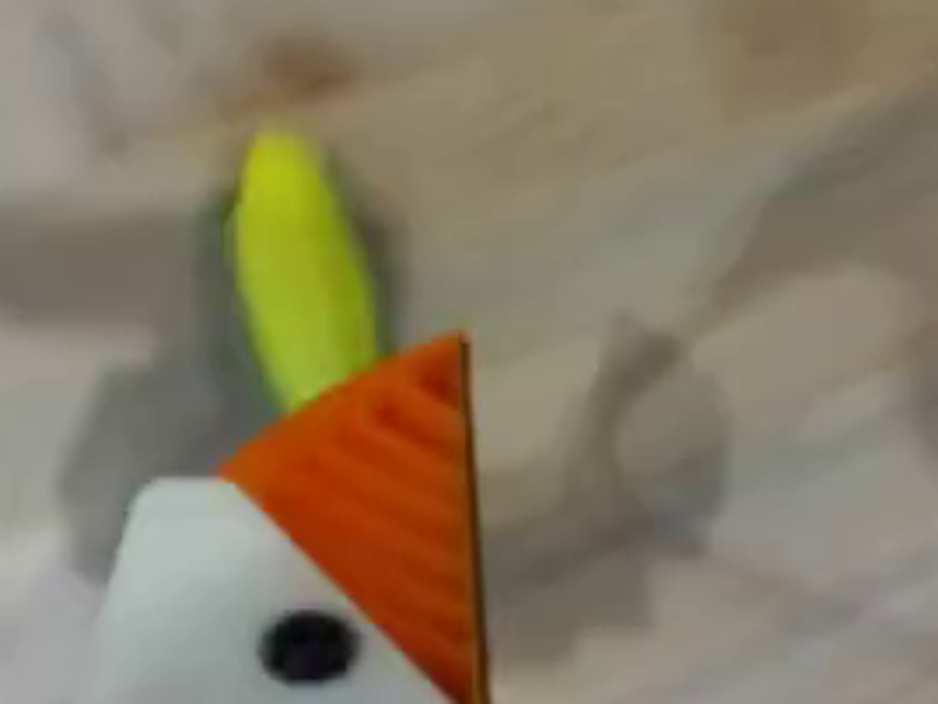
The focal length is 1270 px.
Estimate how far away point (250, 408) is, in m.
0.352
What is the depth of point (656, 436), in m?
0.388
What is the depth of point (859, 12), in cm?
41.3
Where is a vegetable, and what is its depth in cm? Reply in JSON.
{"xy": [295, 278], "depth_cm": 32.7}
